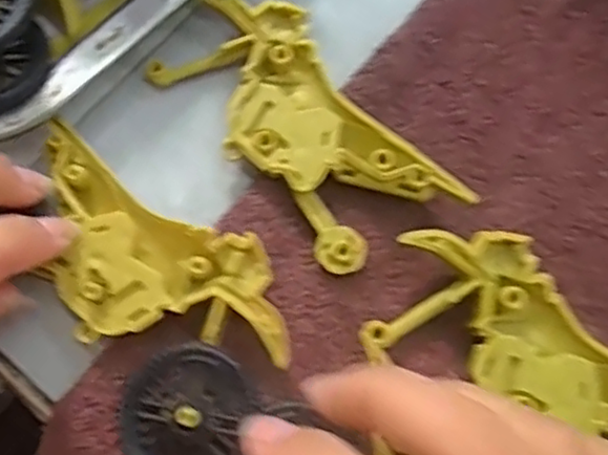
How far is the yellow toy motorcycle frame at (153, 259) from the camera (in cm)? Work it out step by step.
Edge pixels: (52, 120), (284, 367)
Physical size ≈ 9.9 cm
Apparent size = √((284 − 52)² + (367 − 120)²) = 339 px
Focal length ≈ 700 px
Distance from the camera = focal length × physical size / apparent size = 700 × 9.9 / 339 = 20.4 cm
